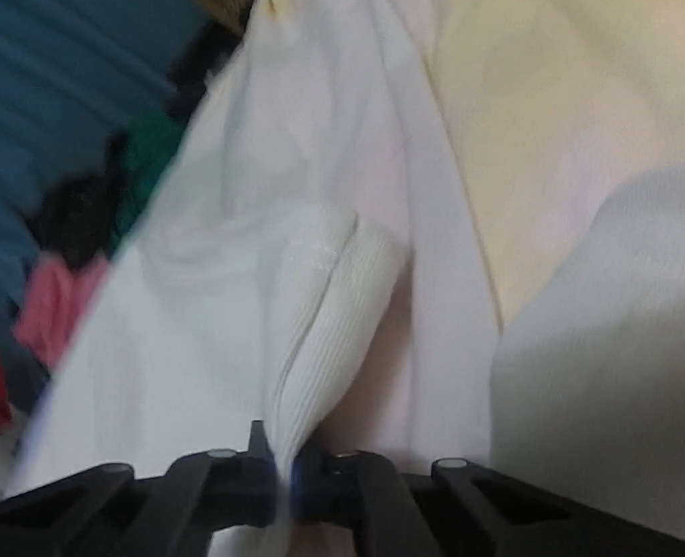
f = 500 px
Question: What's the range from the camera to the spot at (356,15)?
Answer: Along the camera's viewing axis, the spot at (356,15) is 29.5 cm out.

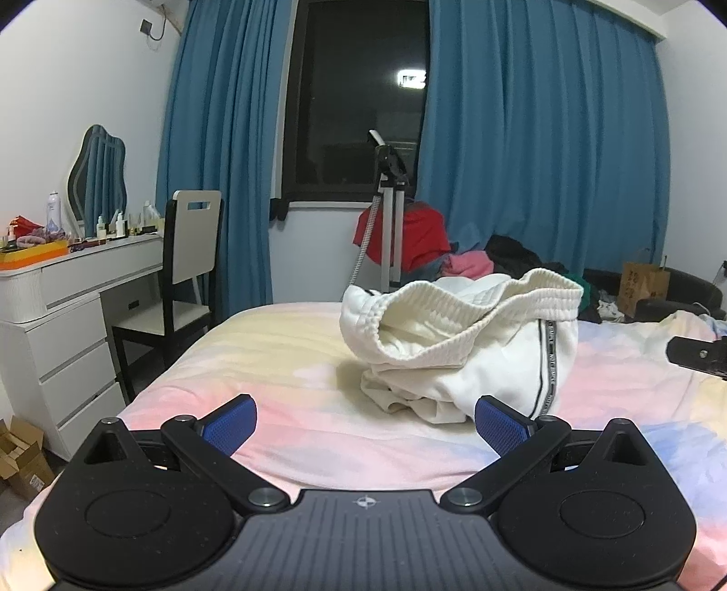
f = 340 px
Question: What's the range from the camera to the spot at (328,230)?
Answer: Along the camera's viewing axis, the spot at (328,230) is 199.1 cm out.

